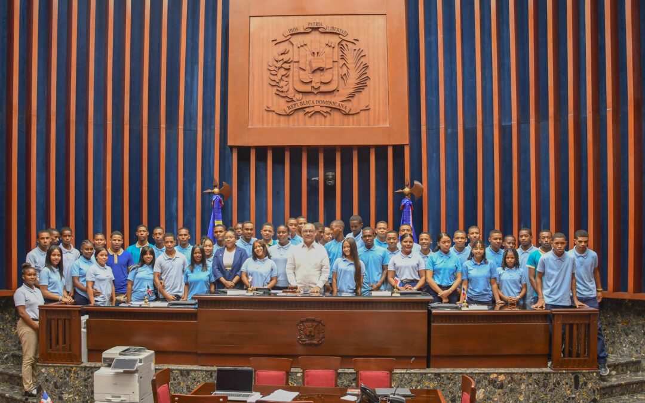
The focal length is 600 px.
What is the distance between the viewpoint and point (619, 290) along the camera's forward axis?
273 inches

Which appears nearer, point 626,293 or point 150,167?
point 626,293

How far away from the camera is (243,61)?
8695 mm

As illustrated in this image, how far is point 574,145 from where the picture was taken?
7539 millimetres

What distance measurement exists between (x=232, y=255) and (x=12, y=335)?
308 cm

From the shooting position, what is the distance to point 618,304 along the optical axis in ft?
22.8

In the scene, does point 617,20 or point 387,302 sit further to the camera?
point 617,20

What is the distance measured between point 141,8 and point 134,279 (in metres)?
4.41

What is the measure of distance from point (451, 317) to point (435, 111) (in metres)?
4.14

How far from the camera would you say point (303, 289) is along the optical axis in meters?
5.88

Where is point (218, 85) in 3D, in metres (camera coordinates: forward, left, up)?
(8.71, 1.51, 1.68)

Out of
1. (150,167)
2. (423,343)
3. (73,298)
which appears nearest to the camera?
(423,343)

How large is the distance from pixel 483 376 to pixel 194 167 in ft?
17.1

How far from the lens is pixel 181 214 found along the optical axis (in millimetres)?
8516

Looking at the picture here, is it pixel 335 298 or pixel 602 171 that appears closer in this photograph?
pixel 335 298

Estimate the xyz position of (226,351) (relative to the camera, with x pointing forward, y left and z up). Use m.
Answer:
(5.42, 0.87, -1.35)

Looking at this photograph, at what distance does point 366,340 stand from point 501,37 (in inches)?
202

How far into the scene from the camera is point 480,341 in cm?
526

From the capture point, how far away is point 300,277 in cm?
588

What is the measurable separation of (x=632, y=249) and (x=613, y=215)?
0.45 metres

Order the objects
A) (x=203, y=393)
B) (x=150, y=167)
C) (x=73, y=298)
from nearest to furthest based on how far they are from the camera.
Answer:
1. (x=203, y=393)
2. (x=73, y=298)
3. (x=150, y=167)

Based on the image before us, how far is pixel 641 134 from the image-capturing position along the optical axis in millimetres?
6852

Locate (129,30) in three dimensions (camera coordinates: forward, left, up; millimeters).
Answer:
(8438, 2707, 2401)
